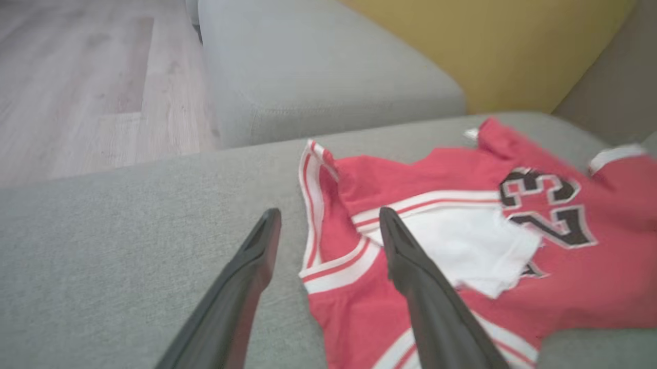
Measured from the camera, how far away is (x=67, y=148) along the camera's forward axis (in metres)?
0.727

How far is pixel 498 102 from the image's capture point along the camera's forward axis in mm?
615

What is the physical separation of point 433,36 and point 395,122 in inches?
15.33

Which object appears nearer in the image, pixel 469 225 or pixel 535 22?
pixel 469 225

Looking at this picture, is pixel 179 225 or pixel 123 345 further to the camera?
pixel 179 225

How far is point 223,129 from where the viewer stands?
1.813 ft

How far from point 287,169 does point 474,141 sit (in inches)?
10.96

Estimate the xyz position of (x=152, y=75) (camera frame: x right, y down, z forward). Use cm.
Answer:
(-77.5, -53.1, 107.0)

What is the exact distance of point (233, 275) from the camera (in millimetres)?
76

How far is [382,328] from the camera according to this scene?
16.3 centimetres

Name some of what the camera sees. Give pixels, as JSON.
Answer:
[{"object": "jersey", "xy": [462, 287]}]

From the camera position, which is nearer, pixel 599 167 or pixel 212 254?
pixel 212 254

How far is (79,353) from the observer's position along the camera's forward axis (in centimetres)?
14.0

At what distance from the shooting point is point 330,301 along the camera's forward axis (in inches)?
6.46

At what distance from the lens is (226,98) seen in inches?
19.46

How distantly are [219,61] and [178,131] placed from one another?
1.344 feet

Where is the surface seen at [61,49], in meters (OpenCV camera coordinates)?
(-1.296, -0.712, 1.126)

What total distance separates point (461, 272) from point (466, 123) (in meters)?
0.310
